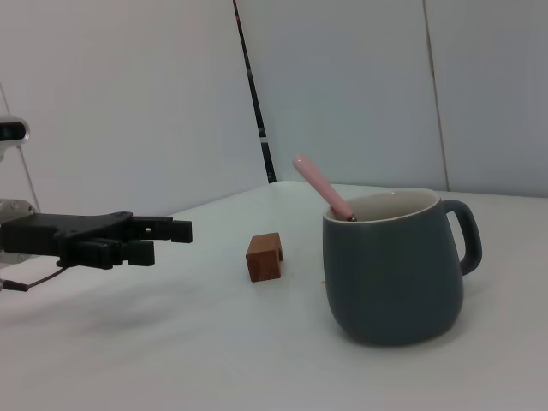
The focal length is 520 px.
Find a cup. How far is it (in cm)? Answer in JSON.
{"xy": [396, 266], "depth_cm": 32.2}
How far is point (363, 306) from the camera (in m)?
0.34
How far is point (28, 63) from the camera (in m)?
0.78
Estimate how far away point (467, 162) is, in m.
0.67
